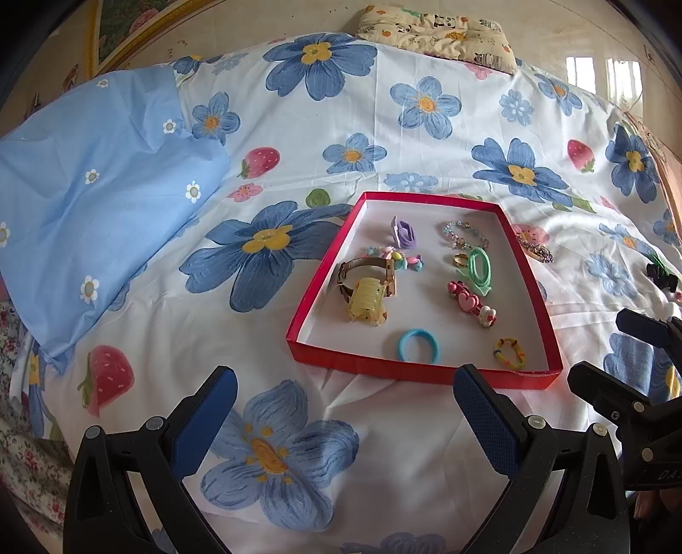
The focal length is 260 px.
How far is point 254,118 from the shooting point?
53.8 cm

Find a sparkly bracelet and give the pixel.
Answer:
(534, 249)

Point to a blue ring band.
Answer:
[418, 345]

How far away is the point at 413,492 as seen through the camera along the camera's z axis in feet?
0.394

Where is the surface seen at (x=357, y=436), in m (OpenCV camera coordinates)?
(0.008, 0.091, 0.148)

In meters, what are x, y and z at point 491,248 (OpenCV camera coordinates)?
(0.184, -0.055, 0.293)

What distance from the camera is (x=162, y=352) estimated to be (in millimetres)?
242

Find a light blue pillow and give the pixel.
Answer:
(85, 204)

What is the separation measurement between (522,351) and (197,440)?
22.9cm

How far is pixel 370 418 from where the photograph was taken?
15.5 centimetres

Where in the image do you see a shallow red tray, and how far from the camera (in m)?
(307, 305), 0.225 m

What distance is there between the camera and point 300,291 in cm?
27.7

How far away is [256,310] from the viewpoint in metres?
0.279

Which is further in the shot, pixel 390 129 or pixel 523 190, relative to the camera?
pixel 390 129

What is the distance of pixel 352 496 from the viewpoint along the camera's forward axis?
13.4cm

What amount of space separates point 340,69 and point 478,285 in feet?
1.892

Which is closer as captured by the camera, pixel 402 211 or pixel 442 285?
pixel 442 285

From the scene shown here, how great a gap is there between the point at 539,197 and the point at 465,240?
33.4 centimetres

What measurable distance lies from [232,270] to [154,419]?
305mm

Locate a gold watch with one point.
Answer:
(366, 270)

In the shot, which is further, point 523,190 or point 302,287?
point 523,190

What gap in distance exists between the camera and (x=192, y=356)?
23.7 centimetres
